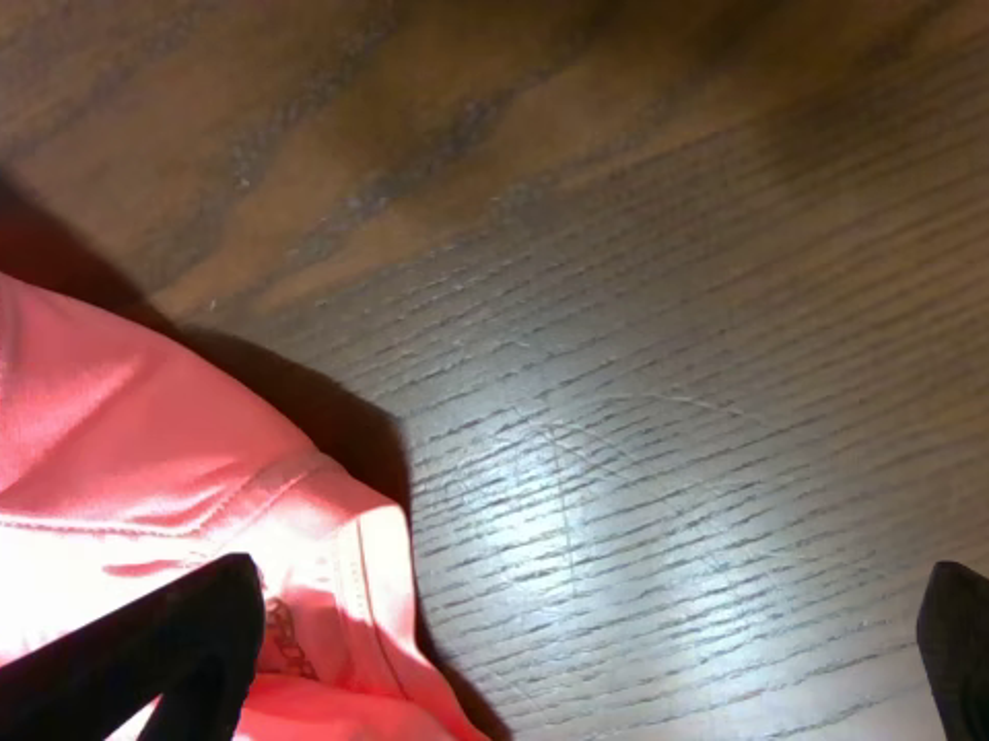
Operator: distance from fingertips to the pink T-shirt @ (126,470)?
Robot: Approximately 4.1 inches.
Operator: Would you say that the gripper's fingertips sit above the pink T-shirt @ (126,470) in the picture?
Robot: No.
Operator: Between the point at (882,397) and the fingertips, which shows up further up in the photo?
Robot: The point at (882,397).
